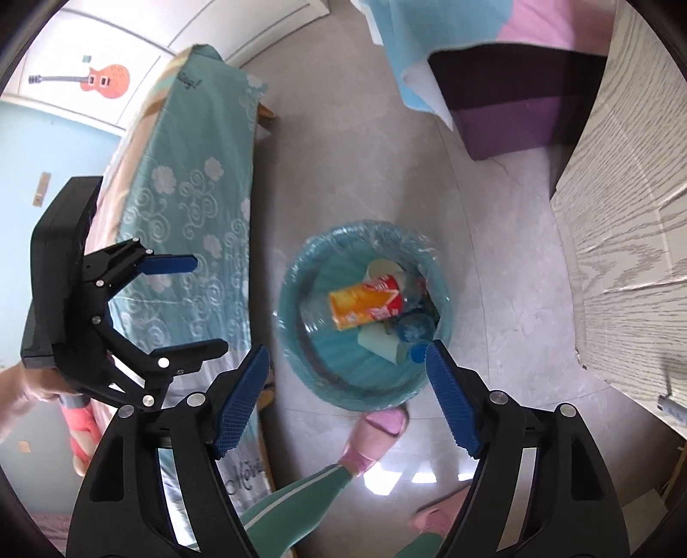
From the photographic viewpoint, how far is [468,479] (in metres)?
0.438

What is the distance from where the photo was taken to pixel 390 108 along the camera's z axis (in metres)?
0.600

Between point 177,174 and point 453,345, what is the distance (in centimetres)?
71.1

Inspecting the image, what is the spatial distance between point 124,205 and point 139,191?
0.146 feet

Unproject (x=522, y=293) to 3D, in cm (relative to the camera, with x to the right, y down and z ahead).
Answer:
(34.3, 2.1, 43.6)

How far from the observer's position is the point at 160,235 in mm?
449

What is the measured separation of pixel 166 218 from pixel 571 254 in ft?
2.657

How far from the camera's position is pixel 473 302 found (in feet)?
1.583

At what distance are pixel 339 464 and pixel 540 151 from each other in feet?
2.652

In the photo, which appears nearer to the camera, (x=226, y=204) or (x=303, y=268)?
(x=303, y=268)

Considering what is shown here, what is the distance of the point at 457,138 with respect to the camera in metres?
0.513

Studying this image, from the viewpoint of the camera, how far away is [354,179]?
0.635m

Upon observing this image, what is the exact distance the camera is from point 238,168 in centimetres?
64.9

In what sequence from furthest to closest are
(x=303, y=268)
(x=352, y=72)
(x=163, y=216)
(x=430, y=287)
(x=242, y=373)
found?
(x=352, y=72), (x=163, y=216), (x=303, y=268), (x=430, y=287), (x=242, y=373)

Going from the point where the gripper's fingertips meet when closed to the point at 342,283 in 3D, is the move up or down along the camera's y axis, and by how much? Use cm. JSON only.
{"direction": "up", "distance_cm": 3.6}

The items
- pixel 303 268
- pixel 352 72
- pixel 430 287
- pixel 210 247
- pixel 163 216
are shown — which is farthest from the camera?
pixel 352 72

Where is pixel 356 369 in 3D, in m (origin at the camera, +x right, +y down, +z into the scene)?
(0.016, 0.143, 0.423)

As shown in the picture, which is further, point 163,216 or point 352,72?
point 352,72

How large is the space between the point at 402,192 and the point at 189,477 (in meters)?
0.609

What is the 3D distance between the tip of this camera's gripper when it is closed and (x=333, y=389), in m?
0.241

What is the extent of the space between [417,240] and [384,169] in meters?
0.383

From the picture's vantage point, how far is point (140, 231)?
406 mm

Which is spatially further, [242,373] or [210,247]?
[210,247]

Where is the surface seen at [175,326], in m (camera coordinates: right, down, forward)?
(-0.348, 0.089, 0.454)

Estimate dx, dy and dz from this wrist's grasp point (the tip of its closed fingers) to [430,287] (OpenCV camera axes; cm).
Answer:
(9.3, -3.1, 15.8)

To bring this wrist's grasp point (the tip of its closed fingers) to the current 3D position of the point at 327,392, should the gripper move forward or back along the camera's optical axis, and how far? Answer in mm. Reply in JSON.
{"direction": "forward", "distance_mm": 206}

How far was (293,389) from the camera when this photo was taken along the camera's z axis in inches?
26.64
